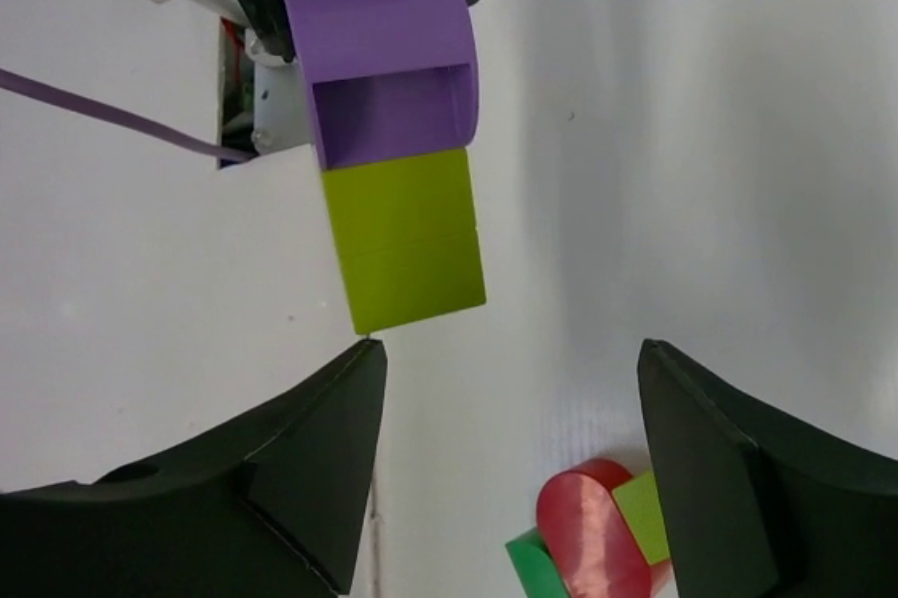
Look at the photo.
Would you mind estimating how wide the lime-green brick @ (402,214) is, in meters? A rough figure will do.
0.03

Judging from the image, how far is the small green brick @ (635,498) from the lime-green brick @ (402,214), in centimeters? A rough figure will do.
18

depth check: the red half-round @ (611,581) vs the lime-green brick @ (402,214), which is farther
red half-round

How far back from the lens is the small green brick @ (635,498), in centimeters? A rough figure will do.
26

